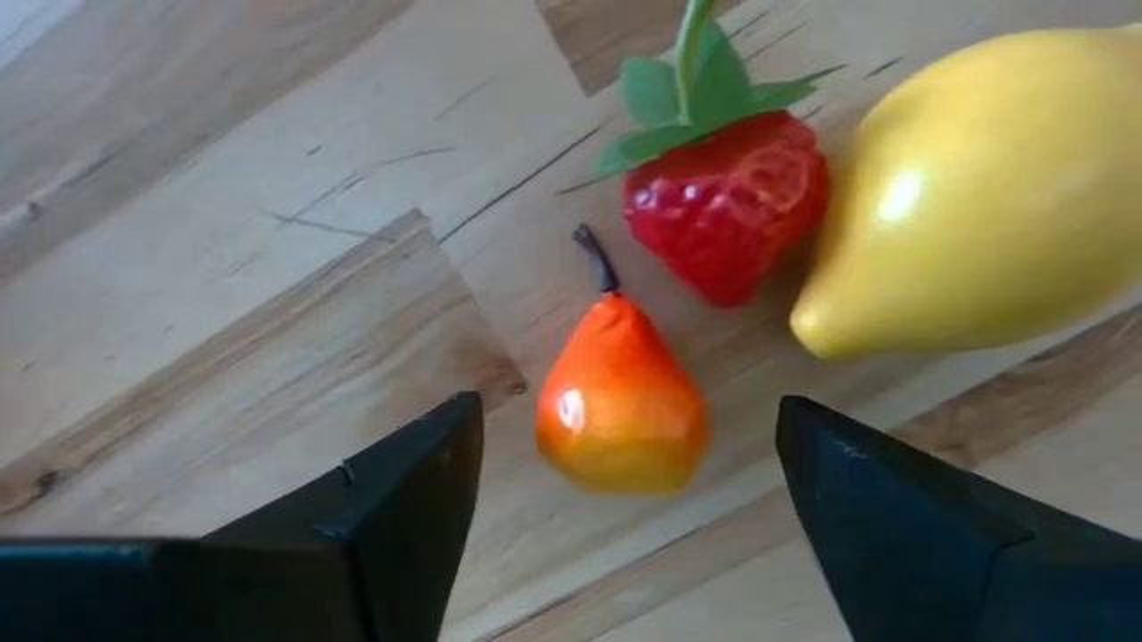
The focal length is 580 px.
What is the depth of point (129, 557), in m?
0.035
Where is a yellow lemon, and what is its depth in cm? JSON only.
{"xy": [982, 246], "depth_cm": 7.4}
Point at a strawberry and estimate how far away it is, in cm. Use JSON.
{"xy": [723, 166], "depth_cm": 8.2}
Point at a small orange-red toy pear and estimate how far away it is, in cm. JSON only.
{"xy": [620, 425], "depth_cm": 9.4}
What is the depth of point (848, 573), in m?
0.082
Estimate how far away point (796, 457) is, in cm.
9.7
